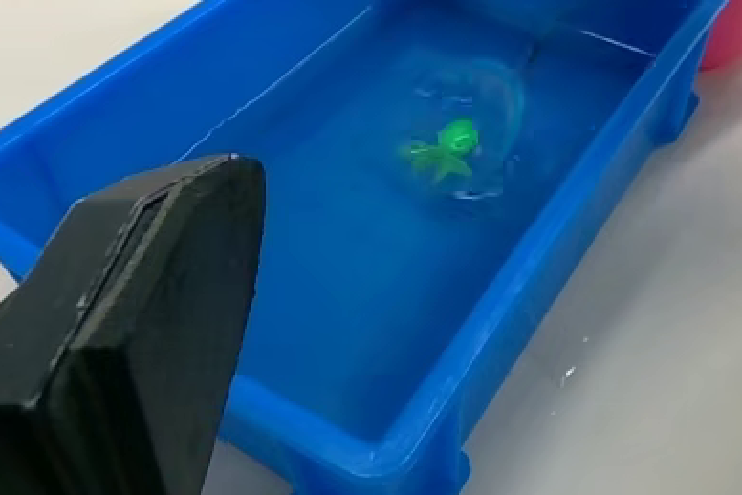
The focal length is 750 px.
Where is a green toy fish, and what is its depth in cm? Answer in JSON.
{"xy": [458, 136], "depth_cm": 31.5}
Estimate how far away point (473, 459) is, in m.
0.227
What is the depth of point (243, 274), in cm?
9.3
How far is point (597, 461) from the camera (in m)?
0.227
